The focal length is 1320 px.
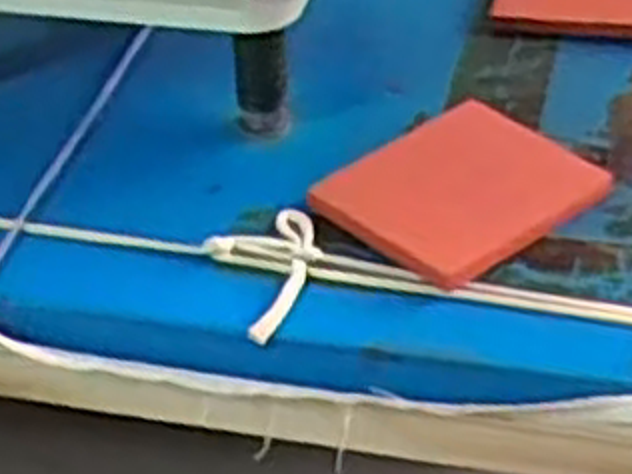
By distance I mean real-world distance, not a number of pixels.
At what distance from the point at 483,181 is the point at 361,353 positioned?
0.095 meters

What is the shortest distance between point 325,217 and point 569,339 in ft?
0.358

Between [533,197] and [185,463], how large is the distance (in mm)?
188

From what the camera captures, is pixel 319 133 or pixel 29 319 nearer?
pixel 29 319

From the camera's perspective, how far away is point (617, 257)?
482 millimetres

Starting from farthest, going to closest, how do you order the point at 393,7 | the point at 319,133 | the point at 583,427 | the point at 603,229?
the point at 393,7 > the point at 319,133 > the point at 603,229 > the point at 583,427

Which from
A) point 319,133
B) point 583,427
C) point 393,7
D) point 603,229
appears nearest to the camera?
point 583,427

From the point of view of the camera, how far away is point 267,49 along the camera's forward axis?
525mm

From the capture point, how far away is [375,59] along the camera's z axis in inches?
23.27

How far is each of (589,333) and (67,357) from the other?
18.6cm

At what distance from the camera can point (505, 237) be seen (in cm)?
48.8

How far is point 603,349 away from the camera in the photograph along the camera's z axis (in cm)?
44.4

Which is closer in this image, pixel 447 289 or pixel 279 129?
pixel 447 289

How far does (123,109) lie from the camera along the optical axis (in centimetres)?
55.8

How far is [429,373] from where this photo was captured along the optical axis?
1.483 ft

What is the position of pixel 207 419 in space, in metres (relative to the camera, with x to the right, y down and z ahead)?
(-0.040, 0.067, 0.488)

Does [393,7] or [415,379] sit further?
[393,7]

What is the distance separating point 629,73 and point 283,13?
0.165m

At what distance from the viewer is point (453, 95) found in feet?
1.878

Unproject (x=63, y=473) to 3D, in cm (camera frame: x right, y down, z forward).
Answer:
(-11.0, 10.2, 57.7)

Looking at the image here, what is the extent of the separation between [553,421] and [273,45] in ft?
0.614

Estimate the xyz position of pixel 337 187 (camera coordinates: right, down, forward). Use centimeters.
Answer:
(0.8, -1.9, 50.5)

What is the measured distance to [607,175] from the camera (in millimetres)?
511
